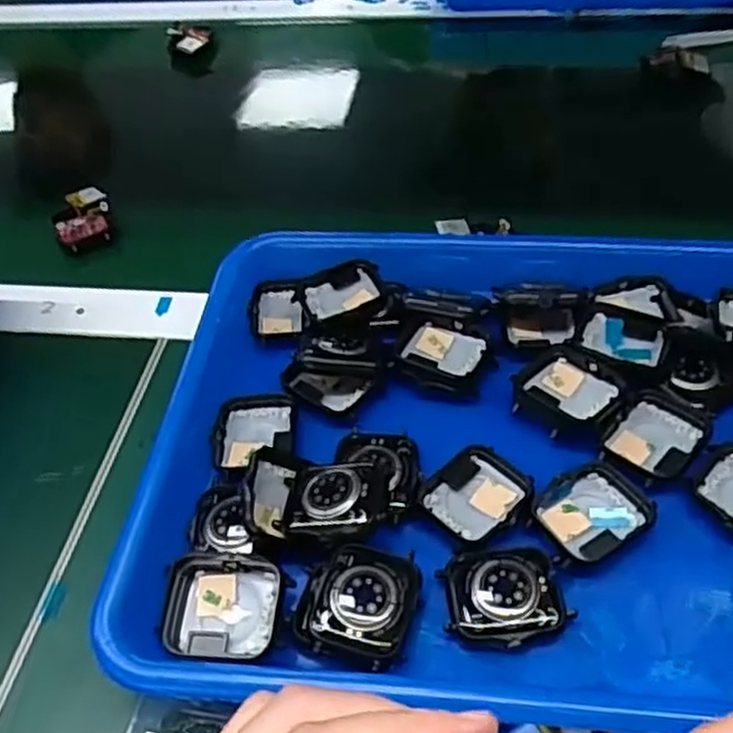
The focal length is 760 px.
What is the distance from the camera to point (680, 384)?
1.139 ft

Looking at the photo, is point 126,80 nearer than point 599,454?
No

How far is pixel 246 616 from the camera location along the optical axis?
11.12 inches

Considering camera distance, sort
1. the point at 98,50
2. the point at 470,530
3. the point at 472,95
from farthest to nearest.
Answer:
the point at 98,50 → the point at 472,95 → the point at 470,530

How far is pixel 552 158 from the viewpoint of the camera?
1164 mm

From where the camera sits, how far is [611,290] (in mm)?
394

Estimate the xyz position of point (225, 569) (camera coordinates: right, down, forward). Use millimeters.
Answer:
(-53, 76, 287)

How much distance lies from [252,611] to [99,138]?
4.793 ft

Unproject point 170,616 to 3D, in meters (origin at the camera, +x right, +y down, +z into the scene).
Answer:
(-0.072, 0.092, 0.281)

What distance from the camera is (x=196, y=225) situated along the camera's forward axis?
1.692m

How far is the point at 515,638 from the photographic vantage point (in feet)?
0.902

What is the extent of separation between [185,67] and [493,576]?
58.8 centimetres

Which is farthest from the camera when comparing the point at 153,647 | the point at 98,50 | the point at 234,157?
the point at 234,157

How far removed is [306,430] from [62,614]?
5.03 inches

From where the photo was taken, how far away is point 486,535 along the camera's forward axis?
11.86 inches

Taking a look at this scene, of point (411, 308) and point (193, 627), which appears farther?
point (411, 308)

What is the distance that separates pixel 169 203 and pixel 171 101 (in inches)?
8.34

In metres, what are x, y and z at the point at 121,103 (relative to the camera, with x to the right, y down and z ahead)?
(-0.492, -0.528, 1.529)

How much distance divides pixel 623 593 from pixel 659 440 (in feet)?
0.242

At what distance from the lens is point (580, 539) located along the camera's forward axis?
0.996 ft

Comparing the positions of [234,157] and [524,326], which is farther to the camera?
[234,157]

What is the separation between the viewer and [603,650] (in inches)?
10.93

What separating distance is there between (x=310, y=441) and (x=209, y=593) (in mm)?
80
